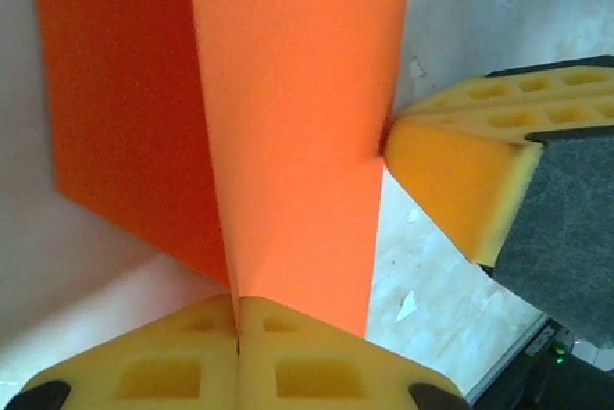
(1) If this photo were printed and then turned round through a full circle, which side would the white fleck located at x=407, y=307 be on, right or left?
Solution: right
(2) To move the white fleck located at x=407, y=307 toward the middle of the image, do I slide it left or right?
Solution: left
